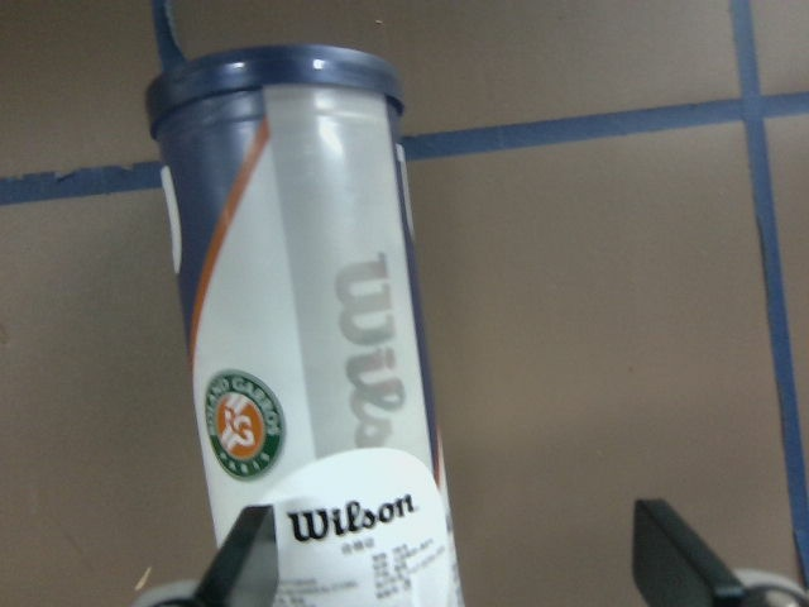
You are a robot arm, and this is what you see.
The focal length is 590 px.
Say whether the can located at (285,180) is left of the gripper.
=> Yes
